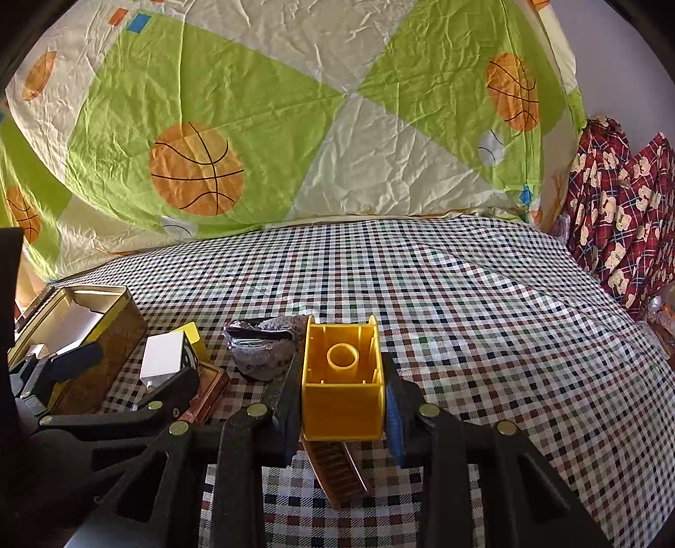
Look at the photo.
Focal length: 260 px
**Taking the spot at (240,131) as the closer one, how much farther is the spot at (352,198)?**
8.2 centimeters

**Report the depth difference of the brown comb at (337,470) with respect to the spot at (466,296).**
-14.2 centimeters

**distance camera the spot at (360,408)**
9.0 centimeters

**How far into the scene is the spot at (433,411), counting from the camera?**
7.1 centimeters

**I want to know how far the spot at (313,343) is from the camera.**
10.9 centimeters

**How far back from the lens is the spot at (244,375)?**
18.1 centimeters

